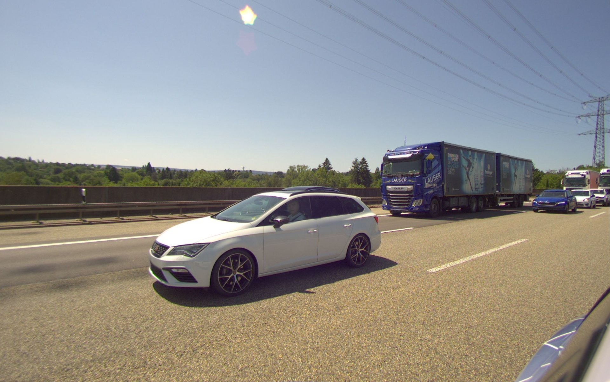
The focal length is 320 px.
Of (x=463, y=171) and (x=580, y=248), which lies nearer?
(x=580, y=248)

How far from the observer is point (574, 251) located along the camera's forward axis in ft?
24.9

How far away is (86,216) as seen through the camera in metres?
13.5

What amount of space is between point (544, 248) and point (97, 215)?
636 inches

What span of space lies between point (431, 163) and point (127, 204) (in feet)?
46.2

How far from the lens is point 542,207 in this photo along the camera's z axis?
787 inches

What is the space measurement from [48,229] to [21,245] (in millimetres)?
3410

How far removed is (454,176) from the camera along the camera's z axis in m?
17.6

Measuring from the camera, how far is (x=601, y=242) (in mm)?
8892

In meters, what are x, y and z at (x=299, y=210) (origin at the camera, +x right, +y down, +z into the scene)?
(-0.02, 0.40, 5.63)

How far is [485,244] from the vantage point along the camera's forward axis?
8.43 m

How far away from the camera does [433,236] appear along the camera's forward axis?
990 cm

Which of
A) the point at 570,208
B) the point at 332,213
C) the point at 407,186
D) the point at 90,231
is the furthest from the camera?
the point at 570,208

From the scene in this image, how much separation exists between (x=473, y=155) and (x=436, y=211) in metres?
5.41

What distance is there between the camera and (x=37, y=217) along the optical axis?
41.0ft

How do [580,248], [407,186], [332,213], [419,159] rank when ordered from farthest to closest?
1. [419,159]
2. [407,186]
3. [580,248]
4. [332,213]

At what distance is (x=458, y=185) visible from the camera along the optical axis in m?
18.0

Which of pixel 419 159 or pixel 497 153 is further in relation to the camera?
pixel 497 153

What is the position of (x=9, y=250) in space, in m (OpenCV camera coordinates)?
(-6.75, 1.41, 7.30)

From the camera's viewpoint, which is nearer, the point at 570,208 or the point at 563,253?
the point at 563,253

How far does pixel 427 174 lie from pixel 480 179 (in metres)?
6.65

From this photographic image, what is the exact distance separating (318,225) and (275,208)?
2.76 feet

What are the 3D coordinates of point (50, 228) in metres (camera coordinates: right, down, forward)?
(-8.73, 1.39, 11.02)
